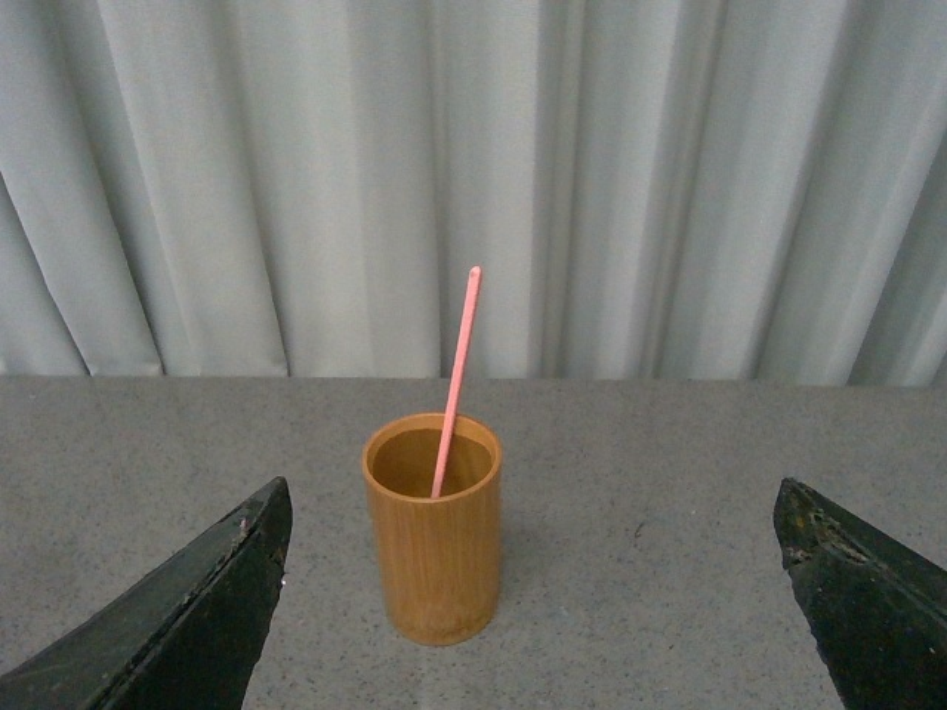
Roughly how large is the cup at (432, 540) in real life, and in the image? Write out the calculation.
Real span ≈ 14.7 cm
Edges: (432, 413), (432, 644)
Span in the image = 644 - 413 = 231 px
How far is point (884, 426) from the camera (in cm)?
59.0
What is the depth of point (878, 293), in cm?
60.8
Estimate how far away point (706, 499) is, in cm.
49.6
